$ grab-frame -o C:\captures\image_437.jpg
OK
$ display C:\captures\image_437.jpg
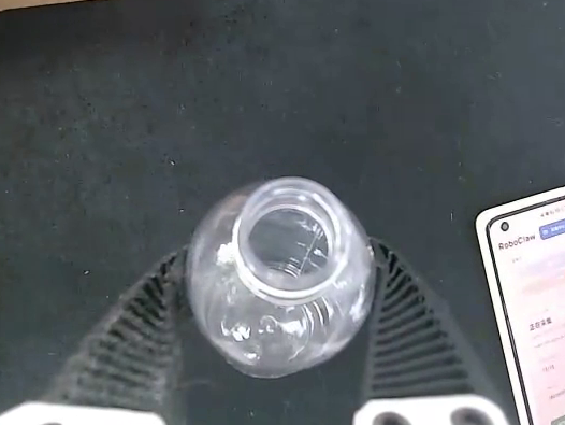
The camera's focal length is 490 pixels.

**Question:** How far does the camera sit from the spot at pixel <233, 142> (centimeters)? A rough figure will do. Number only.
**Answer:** 23

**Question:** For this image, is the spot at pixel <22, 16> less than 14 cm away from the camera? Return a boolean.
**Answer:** false

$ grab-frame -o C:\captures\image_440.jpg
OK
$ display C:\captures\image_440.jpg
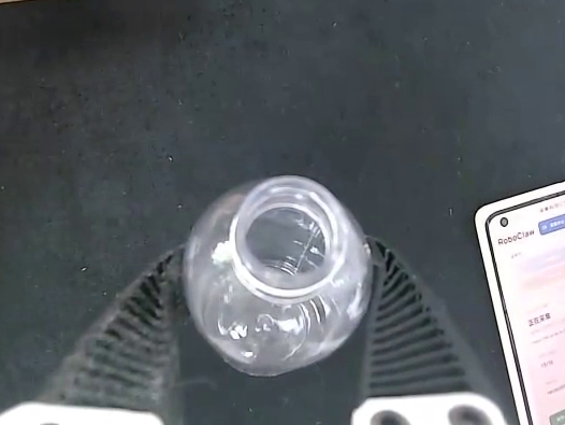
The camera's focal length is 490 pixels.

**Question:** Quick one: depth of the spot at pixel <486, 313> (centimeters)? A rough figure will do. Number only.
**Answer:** 26

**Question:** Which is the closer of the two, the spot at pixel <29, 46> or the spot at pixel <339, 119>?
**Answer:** spot at pixel <29, 46>

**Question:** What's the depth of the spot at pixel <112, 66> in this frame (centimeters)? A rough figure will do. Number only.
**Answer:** 22

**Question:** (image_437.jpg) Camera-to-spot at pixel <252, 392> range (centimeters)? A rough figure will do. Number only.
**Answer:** 23

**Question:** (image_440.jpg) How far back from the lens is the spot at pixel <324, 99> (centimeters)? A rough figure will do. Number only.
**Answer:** 24

